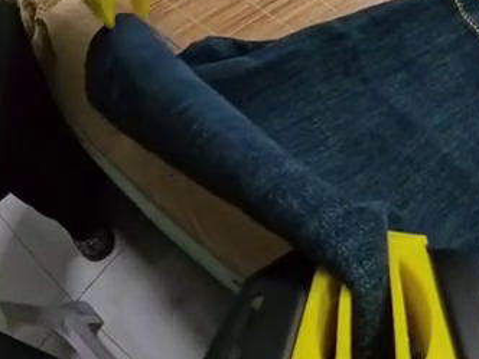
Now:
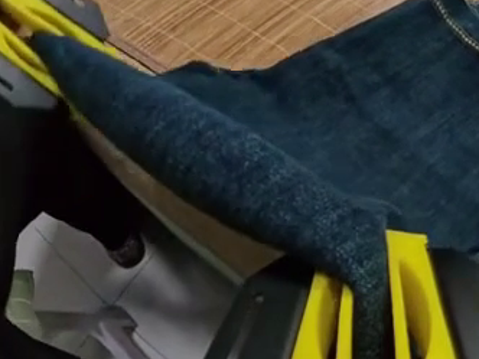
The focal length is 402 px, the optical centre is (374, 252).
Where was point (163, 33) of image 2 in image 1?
[165, 2]
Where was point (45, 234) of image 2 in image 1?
[8, 219]
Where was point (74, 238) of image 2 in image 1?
[38, 224]
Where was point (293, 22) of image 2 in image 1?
[304, 4]
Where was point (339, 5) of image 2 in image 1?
out of view
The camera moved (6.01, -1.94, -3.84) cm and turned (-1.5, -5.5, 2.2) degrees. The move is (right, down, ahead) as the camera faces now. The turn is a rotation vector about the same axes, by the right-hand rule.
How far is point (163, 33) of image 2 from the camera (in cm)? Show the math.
Same point in image 1: (165, 2)
Lens distortion: too large to triangulate
Estimated depth ≈ 51.9 cm
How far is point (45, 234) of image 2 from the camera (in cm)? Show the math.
Same point in image 1: (8, 219)
Lens distortion: too large to triangulate
Estimated depth ≈ 103.7 cm
